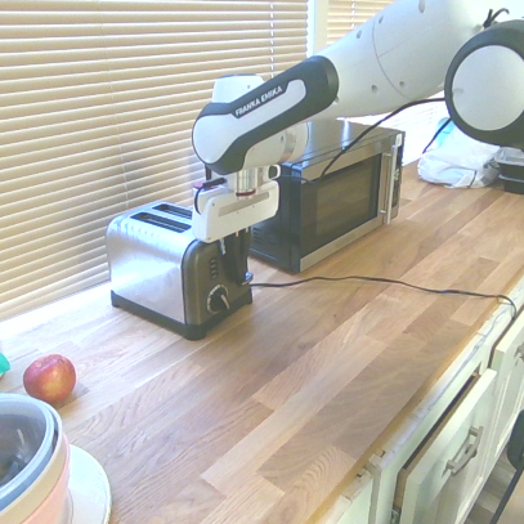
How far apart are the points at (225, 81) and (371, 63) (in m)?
0.298
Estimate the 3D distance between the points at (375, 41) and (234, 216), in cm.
40.0
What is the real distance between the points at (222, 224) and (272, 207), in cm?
13.7
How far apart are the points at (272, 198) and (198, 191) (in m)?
0.178
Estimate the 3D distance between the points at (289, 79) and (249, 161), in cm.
15.0
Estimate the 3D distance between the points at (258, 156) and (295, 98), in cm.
13.9
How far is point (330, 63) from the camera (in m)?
0.584
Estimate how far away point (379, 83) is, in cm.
57.2
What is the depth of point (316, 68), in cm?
58.5
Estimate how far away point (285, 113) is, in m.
0.621
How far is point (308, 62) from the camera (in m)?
0.591
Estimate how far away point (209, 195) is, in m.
0.828
